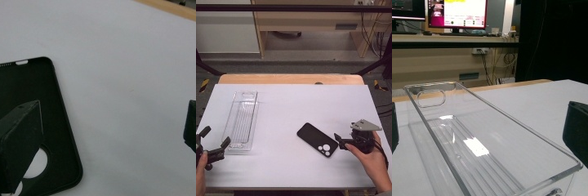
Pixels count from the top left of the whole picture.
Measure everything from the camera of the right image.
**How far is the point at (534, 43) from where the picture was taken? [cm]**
158.8 centimetres

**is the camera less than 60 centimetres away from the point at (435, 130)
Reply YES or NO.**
YES

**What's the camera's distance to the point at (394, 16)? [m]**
1.492 metres

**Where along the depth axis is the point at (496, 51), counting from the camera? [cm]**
178.4 centimetres

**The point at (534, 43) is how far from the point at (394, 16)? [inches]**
50.0 inches

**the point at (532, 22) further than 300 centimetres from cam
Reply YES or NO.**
NO

